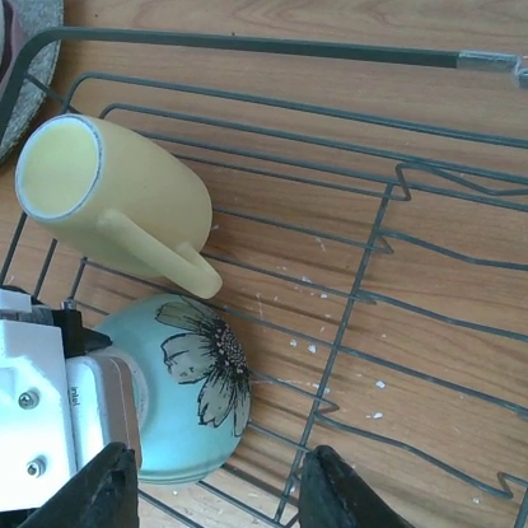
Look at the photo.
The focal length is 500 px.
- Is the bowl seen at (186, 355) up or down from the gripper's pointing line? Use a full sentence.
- In gripper coordinates, the vertical direction toward the bowl seen at (186, 355) is down.
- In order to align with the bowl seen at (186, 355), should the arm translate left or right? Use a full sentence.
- To reach the bowl seen at (186, 355), the hand has to go left.
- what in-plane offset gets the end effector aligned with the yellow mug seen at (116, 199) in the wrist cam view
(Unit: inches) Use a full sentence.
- Aiming the tool tip at the yellow mug seen at (116, 199) without moving forward requires 2 inches to the left and 0 inches up.
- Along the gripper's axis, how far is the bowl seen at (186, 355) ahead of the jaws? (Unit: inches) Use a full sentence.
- The axial distance from the jaws to the bowl seen at (186, 355) is 6 inches.
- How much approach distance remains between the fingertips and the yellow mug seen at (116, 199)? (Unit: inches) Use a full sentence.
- Moving straight along its axis, the tool tip reaches the level of the yellow mug seen at (116, 199) after 7 inches.
